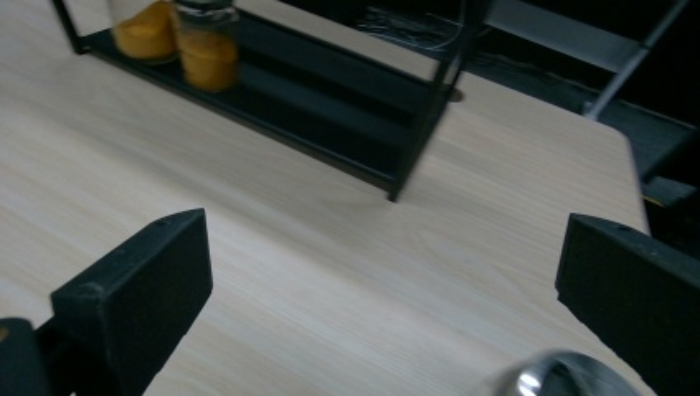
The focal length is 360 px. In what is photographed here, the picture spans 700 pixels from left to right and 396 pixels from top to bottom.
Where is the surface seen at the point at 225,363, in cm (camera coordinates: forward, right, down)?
(21.4, -7.5, 10.0)

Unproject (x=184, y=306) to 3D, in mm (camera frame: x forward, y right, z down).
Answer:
(75, -35, 23)

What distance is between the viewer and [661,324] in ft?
0.21

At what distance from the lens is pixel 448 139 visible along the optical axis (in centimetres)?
41.2

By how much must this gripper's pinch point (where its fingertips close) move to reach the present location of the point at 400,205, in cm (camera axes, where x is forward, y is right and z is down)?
(21.6, 3.8, 0.1)

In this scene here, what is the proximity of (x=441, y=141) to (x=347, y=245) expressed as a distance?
19.0 centimetres

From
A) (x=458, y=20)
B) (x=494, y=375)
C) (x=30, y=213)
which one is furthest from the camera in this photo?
(x=458, y=20)

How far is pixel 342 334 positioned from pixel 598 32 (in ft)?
6.30

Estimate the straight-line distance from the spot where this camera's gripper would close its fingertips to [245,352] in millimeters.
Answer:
159

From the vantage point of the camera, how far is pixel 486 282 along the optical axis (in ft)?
0.94

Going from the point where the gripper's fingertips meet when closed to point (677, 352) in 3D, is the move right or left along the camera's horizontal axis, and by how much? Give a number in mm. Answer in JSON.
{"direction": "right", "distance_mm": 48}

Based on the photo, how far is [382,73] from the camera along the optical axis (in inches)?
18.11

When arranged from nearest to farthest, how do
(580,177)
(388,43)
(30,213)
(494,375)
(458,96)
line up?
(494,375), (30,213), (580,177), (458,96), (388,43)

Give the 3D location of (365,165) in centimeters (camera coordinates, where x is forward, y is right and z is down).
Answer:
(33.5, 1.5, -3.0)

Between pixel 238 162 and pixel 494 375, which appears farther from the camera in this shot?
pixel 238 162

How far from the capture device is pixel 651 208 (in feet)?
4.85

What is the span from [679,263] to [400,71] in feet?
1.42

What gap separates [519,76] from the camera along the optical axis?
2.00 meters

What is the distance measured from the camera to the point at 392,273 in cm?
27.8

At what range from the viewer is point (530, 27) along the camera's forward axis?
168.8cm

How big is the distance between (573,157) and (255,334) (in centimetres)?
41.1

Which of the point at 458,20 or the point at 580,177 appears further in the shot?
the point at 458,20

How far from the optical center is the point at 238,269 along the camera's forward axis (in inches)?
10.15

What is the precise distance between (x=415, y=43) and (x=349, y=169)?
198.0 cm

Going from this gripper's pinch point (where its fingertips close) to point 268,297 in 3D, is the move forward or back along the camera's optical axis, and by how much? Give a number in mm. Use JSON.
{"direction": "forward", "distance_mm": 135}

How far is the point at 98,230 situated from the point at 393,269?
22.1cm
